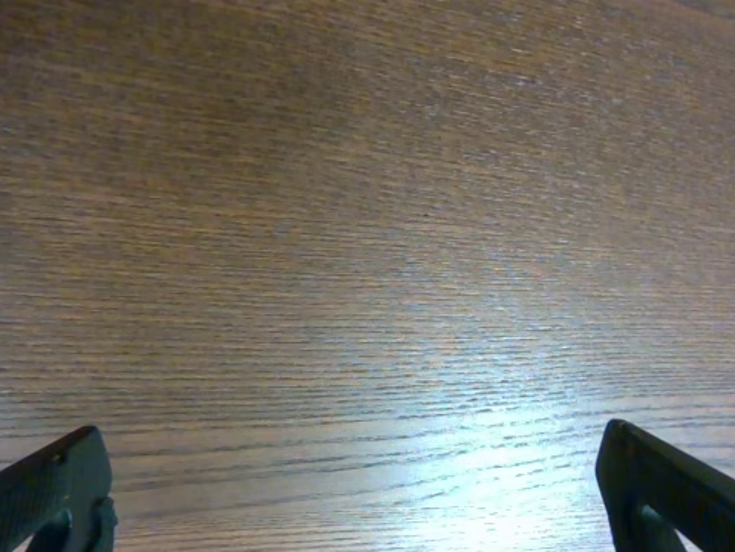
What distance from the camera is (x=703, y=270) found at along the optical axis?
18.5 cm

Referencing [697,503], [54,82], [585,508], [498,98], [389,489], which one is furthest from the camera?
[585,508]

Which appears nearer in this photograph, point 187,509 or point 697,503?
point 697,503

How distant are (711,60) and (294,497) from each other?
0.198 metres

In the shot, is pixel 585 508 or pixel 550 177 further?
pixel 585 508

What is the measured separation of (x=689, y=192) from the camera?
0.175 meters

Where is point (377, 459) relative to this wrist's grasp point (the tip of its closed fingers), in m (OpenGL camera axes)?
(0.006, -0.027, -0.070)

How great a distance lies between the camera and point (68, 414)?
0.135m

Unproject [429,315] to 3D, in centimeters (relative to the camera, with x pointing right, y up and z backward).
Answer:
(1.9, -1.2, -15.8)

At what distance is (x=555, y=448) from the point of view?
185 millimetres

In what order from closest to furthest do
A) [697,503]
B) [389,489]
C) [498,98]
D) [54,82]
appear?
1. [697,503]
2. [54,82]
3. [498,98]
4. [389,489]

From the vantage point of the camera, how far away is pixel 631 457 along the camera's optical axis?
0.278 ft

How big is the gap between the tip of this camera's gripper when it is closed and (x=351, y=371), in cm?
6.0

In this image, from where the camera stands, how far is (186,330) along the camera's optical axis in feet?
0.454

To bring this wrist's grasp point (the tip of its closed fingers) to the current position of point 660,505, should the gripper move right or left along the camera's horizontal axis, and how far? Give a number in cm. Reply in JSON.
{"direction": "right", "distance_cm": 4.8}

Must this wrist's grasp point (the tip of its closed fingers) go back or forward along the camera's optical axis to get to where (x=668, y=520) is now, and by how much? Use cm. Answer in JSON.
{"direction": "back", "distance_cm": 2.0}

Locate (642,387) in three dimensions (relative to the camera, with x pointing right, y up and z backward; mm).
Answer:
(105, -42, -191)

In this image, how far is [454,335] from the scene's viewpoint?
162mm

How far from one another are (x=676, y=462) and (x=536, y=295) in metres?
0.094

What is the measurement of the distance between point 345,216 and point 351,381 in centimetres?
5.1

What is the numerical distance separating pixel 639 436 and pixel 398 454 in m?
0.094

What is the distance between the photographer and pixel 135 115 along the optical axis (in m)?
0.123

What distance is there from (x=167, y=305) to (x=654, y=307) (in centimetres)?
16.7

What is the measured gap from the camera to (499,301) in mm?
164

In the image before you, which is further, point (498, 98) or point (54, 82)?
point (498, 98)

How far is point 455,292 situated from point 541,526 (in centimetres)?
10.6

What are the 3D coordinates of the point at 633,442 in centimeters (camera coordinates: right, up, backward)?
(4.6, -2.9, -8.7)
